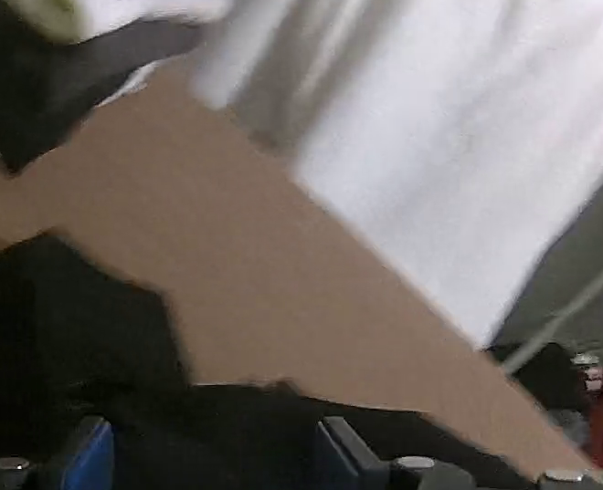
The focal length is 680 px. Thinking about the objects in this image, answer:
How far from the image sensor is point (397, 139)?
3.216 feet

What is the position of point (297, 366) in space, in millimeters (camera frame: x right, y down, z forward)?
(-2, 92, 515)

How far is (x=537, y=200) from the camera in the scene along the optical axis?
40.73 inches

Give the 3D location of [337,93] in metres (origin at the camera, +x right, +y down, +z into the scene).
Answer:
(0.053, -0.211, 0.937)

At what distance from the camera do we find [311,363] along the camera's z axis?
1.755ft

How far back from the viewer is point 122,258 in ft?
1.462

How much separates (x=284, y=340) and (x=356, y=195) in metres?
0.488

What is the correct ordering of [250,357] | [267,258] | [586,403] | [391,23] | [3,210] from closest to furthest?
[3,210] < [250,357] < [267,258] < [391,23] < [586,403]

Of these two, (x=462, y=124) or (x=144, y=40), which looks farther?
(x=462, y=124)

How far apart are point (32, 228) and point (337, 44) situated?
0.655 metres

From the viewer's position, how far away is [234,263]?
559 millimetres

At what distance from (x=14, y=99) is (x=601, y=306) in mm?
1103

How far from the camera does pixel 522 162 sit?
1.019 m

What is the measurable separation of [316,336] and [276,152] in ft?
1.492

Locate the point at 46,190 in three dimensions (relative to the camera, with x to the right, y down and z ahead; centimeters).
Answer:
(-17.0, -3.8, 43.4)

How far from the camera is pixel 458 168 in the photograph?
1.014 m

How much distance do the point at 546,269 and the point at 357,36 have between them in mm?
590

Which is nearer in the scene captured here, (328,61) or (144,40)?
(144,40)

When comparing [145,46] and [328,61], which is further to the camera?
[328,61]

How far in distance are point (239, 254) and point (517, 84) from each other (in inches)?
24.37

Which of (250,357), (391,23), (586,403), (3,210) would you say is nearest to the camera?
(3,210)

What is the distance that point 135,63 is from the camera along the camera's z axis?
0.464 m

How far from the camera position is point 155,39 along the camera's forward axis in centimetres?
49.3
